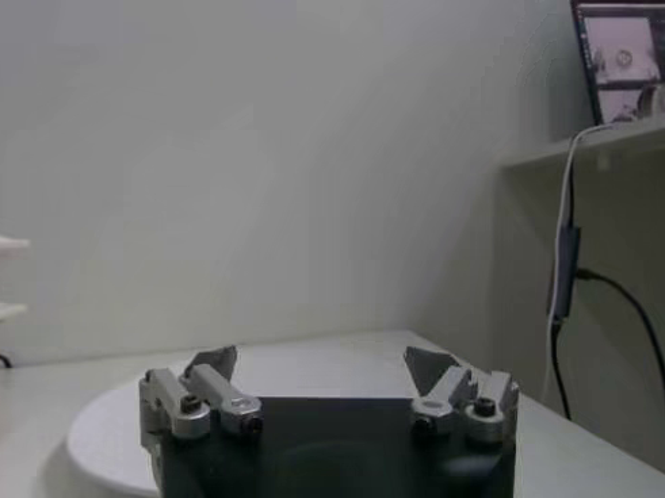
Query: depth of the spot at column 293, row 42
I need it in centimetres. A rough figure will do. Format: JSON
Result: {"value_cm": 73}
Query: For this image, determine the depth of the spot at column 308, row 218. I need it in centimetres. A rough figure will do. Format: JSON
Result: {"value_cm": 76}
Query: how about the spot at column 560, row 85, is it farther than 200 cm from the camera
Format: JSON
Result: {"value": false}
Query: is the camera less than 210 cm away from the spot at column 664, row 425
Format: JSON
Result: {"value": true}
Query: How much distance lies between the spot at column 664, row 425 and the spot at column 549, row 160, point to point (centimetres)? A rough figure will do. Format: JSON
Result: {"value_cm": 61}
